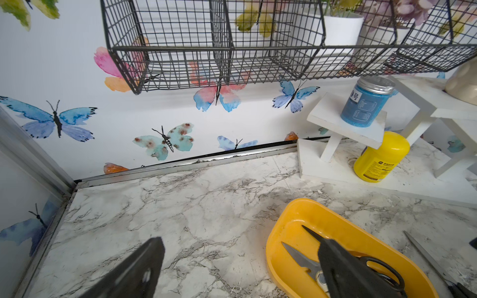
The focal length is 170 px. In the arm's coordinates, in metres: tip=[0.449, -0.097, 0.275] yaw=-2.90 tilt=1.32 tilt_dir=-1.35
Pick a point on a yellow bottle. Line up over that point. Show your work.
Yellow bottle: pixel (379, 157)
Going straight down, the gripper lands: below the image
Error right in the image: about 0.339 m
Error up in the image: about 0.251 m
Image right, in the arm's axes = (cos(yaw), sin(yaw)) = (cos(-2.90), sin(-2.90)) = (-0.971, -0.239)
Image up, in the arm's axes = (-sin(yaw), cos(yaw)) = (0.239, -0.971)
Move = error right * image right + error up * image up = 0.339 * (-0.971, -0.239) + 0.251 * (0.239, -0.971) = (-0.269, -0.325) m
Target = tip + move = (0.449, -0.097) + (-0.269, -0.325) = (0.180, -0.422) m
Distance to move = sqrt((-0.269)^2 + (-0.325)^2) = 0.422 m
Lined up before moving (within 0.02 m)? 0.422 >= 0.02, so no
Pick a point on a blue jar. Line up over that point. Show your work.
Blue jar: pixel (366, 103)
Going straight down, the gripper lands: below the image
Error right in the image: about 0.255 m
Error up in the image: about 0.272 m
Image right, in the arm's axes = (cos(yaw), sin(yaw)) = (cos(-2.90), sin(-2.90)) = (-0.971, -0.239)
Image up, in the arm's axes = (-sin(yaw), cos(yaw)) = (0.239, -0.971)
Move = error right * image right + error up * image up = 0.255 * (-0.971, -0.239) + 0.272 * (0.239, -0.971) = (-0.183, -0.325) m
Target = tip + move = (0.449, -0.097) + (-0.183, -0.325) = (0.266, -0.422) m
Distance to move = sqrt((-0.183)^2 + (-0.325)^2) = 0.373 m
Lined up before moving (within 0.02 m)? 0.373 >= 0.02, so no
